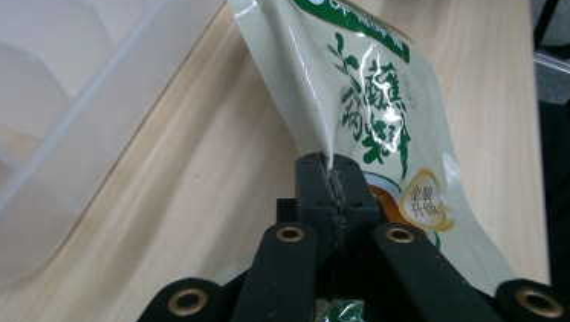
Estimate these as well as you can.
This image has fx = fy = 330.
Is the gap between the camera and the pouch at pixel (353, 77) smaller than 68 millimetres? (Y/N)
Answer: N
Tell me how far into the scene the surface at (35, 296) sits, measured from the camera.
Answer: 12.2 centimetres
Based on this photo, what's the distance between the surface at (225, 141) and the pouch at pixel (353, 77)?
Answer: 6.8 centimetres
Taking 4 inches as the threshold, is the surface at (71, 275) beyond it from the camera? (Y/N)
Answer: Y
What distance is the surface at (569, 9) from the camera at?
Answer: 152.9 centimetres
